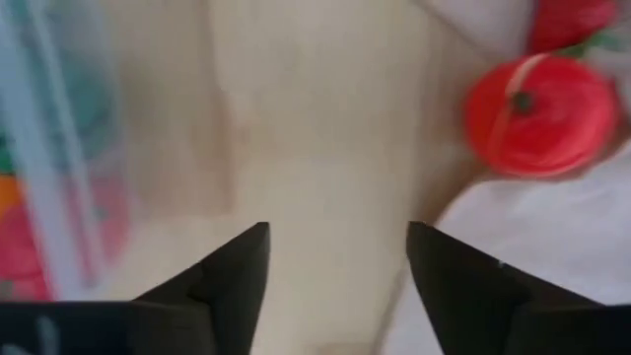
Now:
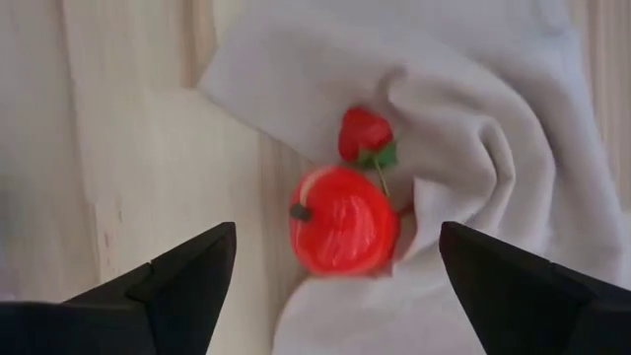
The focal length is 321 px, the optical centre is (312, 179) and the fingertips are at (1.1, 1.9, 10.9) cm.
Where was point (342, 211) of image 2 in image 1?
[570, 102]
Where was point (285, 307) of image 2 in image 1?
[448, 208]
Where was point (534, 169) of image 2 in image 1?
out of view
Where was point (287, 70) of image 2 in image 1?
out of view
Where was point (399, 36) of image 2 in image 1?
out of view
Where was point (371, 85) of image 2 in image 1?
out of view
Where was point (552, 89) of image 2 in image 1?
out of view
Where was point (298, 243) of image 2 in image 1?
[499, 142]
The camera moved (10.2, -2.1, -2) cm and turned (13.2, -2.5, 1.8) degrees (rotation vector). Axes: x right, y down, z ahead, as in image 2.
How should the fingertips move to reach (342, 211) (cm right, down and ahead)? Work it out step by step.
Match in image 1: (570, 102)
Lens distortion: small
With the camera's turn undone = (570, 102) rotated by (-13.2, 2.5, -1.8) degrees = (584, 168)
Disparity in x = 584 − 342 = 242 px
Pixels from centre = 584 − 312 = 272 px
Depth = (focal length × move right − pixels from centre × move ahead) ÷ disparity = (321 × 10.2 − 272 × (-2)) ÷ 242 = (3274.2 − (-544)) ÷ 242 = 3818.2 ÷ 242 = 15.8 cm
Right of the camera = (x − centre x) × depth ÷ focal length = (342 − 312) × 15.8 ÷ 321 = 1.5 cm
Down from the camera = (y − centre y) × depth ÷ focal length = (211 − 179) × 15.8 ÷ 321 = 1.6 cm
From the fingertips = (right, down, depth) − fingertips = (1.5, 1.6, 15.8) − (1.1, 1.9, 10.9) = (0.4, -0.3, 4.9) cm
Is that point where the fingertips would close? no
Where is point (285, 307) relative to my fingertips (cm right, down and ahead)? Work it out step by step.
Match in image 1: (448, 208)
Lens distortion: small
With the camera's turn undone = (448, 208) rotated by (-13.2, 2.5, -1.8) degrees = (474, 282)
Disparity in x = 474 − 285 = 189 px
Pixels from centre = 474 − 312 = 162 px
Depth = (focal length × move right − pixels from centre × move ahead) ÷ disparity = (321 × 10.2 − 162 × (-2)) ÷ 189 = (3274.2 − (-324)) ÷ 189 = 3598.2 ÷ 189 = 19.0 cm
Right of the camera = (x − centre x) × depth ÷ focal length = (285 − 312) × 19.0 ÷ 321 = -1.6 cm
Down from the camera = (y − centre y) × depth ÷ focal length = (307 − 179) × 19.0 ÷ 321 = 7.6 cm
From the fingertips = (right, down, depth) − fingertips = (-1.6, 7.6, 19.0) − (1.1, 1.9, 10.9) = (-2.7, 5.7, 8.1) cm
Is that point where the fingertips would close? no
